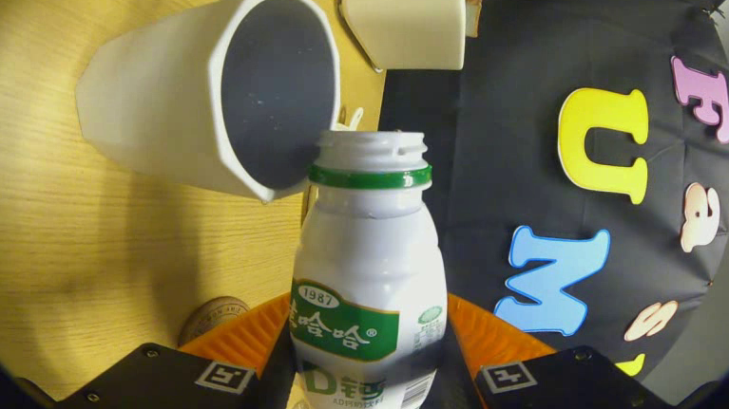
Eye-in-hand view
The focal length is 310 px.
the point at (534, 284) z distance from camera: 26.8 inches.
d(the point at (409, 247), the point at (515, 320)): 31.0 inches.
further back: the point at (160, 240) or the point at (200, 202): The point at (200, 202).
the point at (485, 266) z distance from camera: 27.8 inches.
d(the point at (160, 240), the point at (534, 284)): 30.9 inches.
the point at (515, 320) z-depth: 27.4 inches.
the point at (560, 112) depth (from camera): 25.8 inches.
the point at (409, 247) distance from viewpoint: 3.7 inches.
